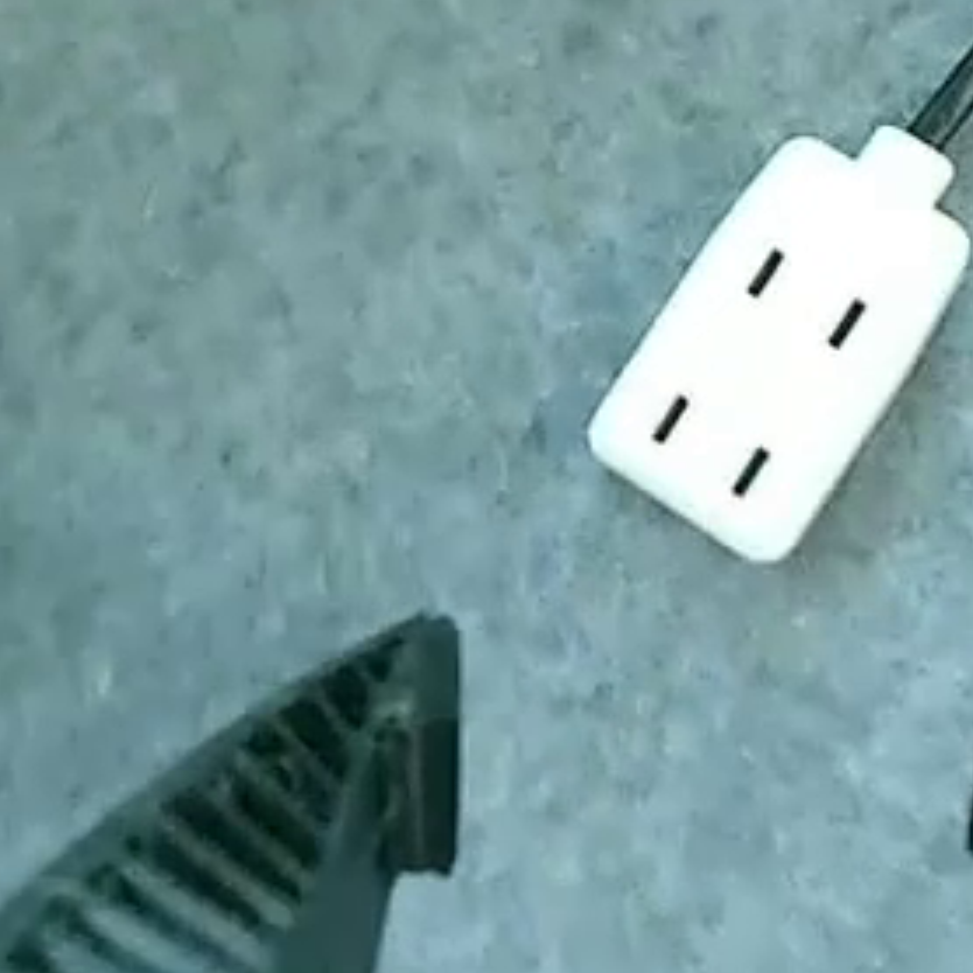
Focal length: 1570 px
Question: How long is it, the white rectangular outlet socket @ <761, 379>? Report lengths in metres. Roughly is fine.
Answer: 0.06

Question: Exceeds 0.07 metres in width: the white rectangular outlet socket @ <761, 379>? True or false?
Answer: false

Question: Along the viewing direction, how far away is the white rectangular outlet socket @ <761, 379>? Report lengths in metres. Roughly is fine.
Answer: 0.20

